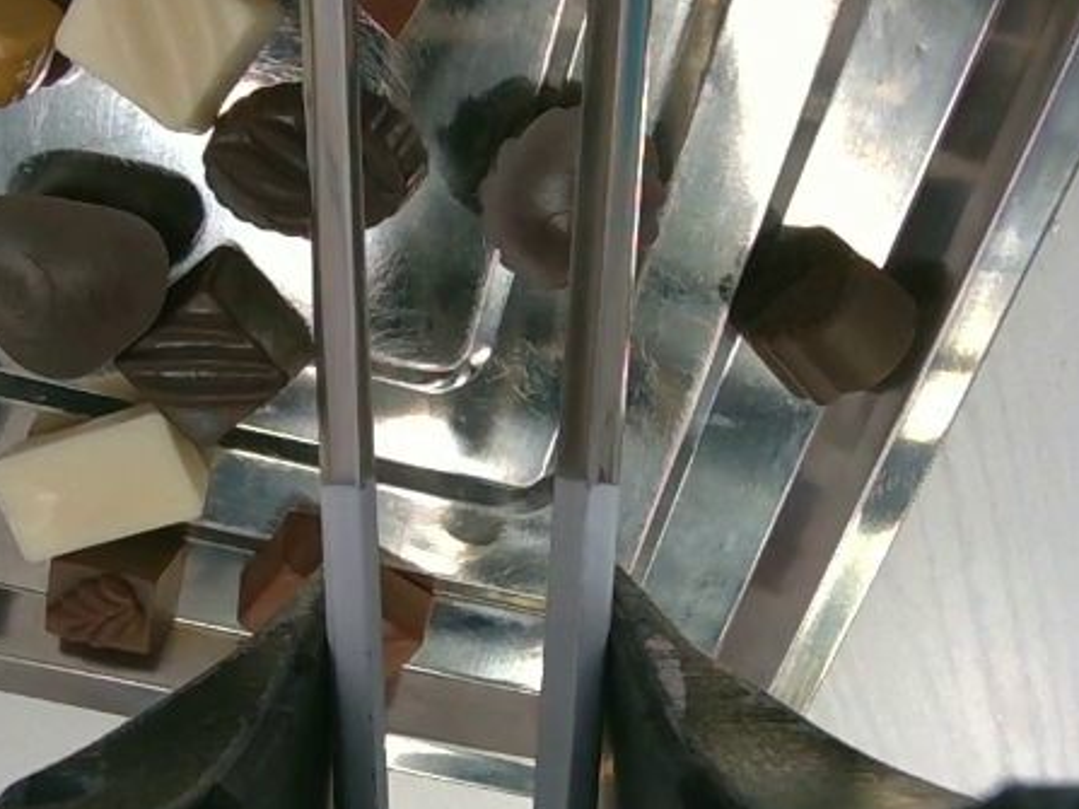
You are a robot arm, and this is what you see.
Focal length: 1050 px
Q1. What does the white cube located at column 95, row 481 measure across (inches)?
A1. 0.9

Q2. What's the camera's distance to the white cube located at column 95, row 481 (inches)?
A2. 7.4

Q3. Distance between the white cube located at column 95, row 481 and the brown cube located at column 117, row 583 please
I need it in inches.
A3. 0.9

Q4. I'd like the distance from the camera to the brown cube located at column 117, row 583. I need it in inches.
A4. 7.8

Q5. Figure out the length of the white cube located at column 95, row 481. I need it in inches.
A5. 1.5

